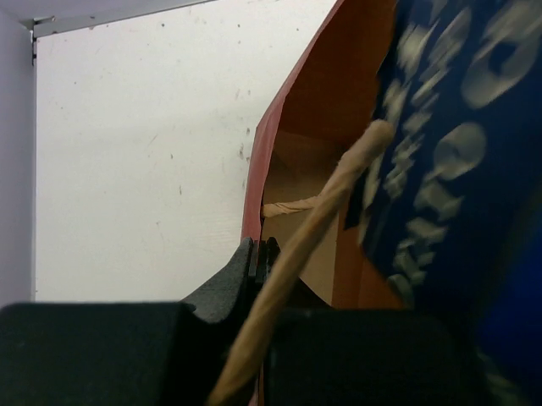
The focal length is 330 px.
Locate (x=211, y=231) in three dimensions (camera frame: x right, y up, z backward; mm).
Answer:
(-83, -32, -418)

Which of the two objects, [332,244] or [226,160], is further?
[226,160]

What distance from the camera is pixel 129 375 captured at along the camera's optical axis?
33mm

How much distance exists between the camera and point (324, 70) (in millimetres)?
231

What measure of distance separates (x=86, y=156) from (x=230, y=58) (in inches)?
9.59

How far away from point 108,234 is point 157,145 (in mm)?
135

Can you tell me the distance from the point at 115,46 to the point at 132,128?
5.34 inches

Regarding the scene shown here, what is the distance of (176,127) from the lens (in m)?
0.448

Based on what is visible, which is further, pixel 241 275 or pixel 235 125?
pixel 235 125

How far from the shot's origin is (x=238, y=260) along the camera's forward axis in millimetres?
113

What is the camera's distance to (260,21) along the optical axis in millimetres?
456

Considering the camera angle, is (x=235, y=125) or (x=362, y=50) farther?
(x=235, y=125)

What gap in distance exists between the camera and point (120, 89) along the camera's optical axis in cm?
46.9

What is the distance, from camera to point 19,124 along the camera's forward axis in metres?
0.485

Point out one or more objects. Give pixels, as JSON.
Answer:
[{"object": "twisted paper handle", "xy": [314, 241]}]

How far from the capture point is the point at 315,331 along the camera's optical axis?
36mm

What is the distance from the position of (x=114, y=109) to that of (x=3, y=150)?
16.8 cm

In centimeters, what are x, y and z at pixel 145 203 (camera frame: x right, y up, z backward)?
(-17.4, 0.3, -43.6)
